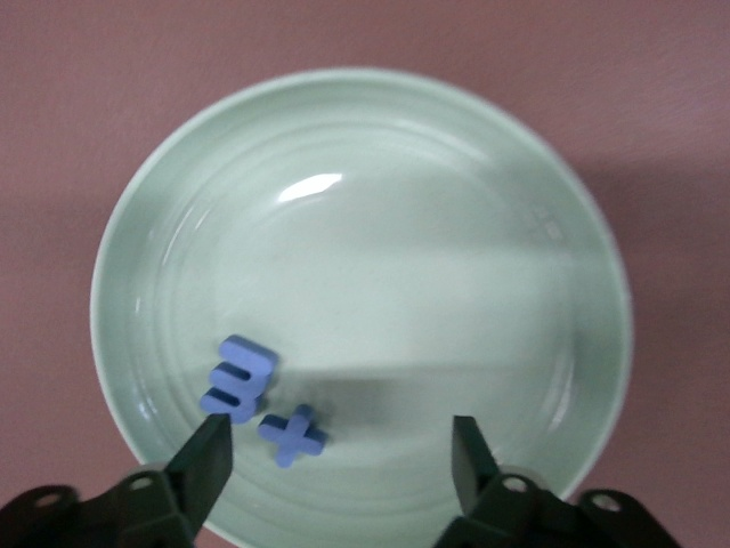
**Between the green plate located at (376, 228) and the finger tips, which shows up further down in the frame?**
The finger tips.

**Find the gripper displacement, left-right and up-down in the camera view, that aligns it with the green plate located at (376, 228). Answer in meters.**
Right 0.014 metres and up 0.081 metres.

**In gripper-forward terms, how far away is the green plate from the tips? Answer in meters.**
0.017 metres.

